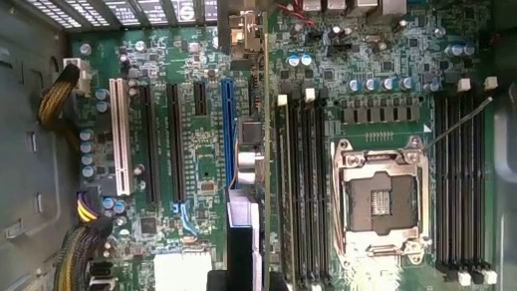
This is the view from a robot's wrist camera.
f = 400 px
Along the camera's viewing axis, the processor socket at x=380, y=185 is 30.4 centimeters out.
To grasp the processor socket at x=380, y=185, the gripper must open about 7.5 centimeters.
